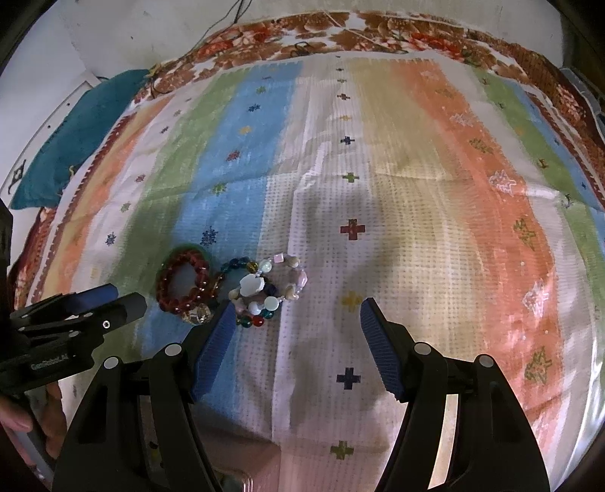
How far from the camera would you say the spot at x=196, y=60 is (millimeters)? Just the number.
531
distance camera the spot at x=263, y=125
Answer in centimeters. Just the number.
29.1
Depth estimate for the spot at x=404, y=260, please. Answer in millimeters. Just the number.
172
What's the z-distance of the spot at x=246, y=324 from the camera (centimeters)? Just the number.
17.3
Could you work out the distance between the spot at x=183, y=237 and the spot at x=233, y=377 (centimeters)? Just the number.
15.4
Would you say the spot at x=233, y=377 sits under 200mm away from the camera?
yes
